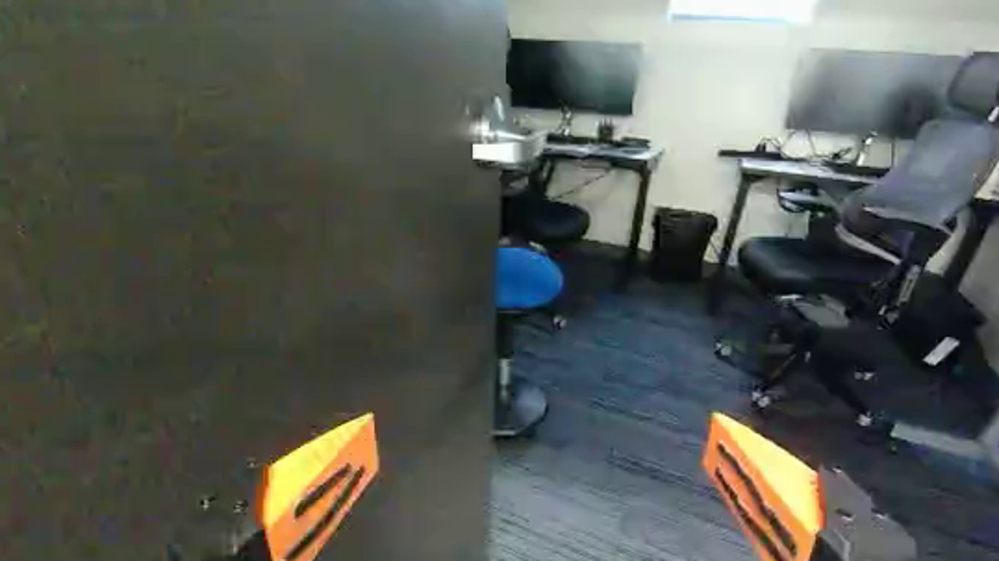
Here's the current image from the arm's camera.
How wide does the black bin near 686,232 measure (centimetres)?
roughly 31 cm
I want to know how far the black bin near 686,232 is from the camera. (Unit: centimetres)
roughly 264 cm
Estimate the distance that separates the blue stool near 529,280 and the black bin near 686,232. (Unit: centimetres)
roughly 175 cm
